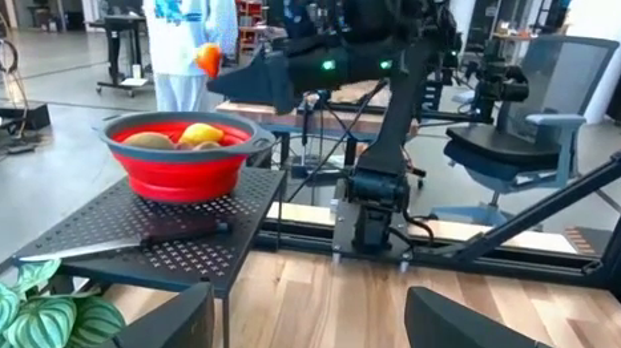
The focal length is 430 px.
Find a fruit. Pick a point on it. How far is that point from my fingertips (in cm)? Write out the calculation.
Where the fingertips would meet: at (315, 313), depth ≈ 11.0 cm
Fruit: at (209, 132), depth ≈ 59.7 cm
Ahead = object depth - fingertip depth = 59.7 - 11.0 = 48.7 cm
Right of the fingertips ≈ -10.2 cm
Down from the fingertips ≈ -16.6 cm
Distance = √(ahead² + right² + down²) = √(48.7² + (-10.2)² + (-16.6)²) = 52.5 cm
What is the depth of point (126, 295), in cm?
60.4
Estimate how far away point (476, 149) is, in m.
2.341
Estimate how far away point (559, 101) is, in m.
2.294
